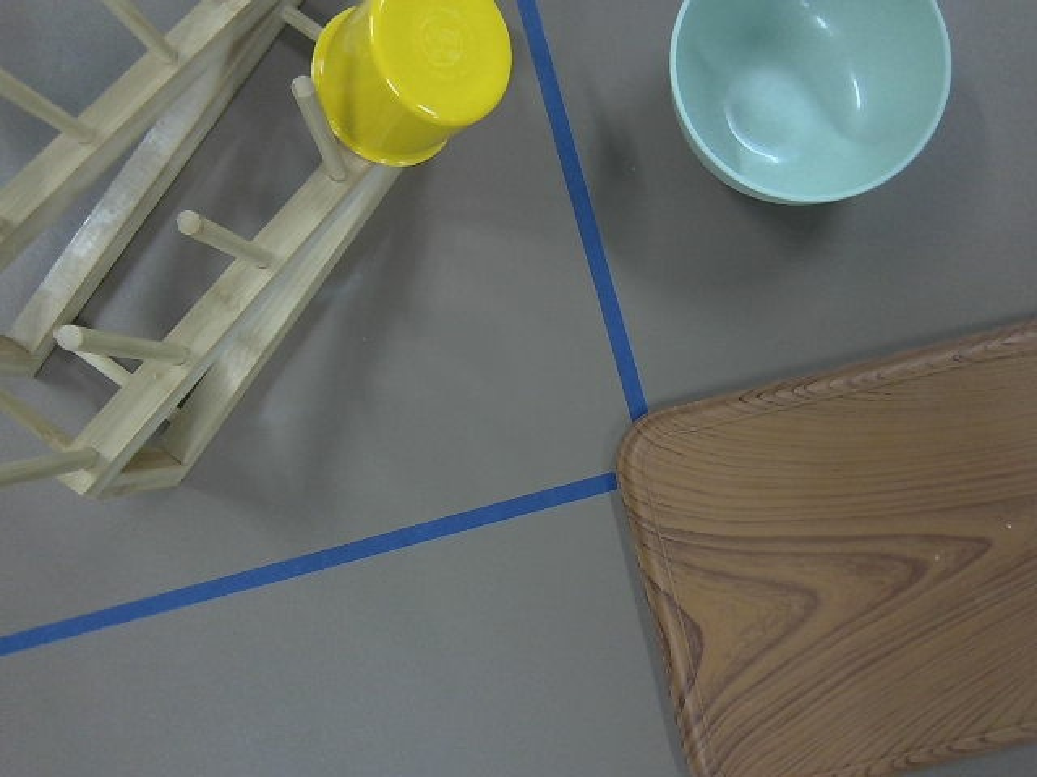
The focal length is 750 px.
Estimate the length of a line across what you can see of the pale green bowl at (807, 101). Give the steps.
Actual size ≈ 12.9 cm
Opposite edges: (674, 101), (945, 101)
Size in pixels = 945 - 674 = 271 px
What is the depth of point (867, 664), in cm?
39.8
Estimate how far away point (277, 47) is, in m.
0.42
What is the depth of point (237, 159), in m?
0.42
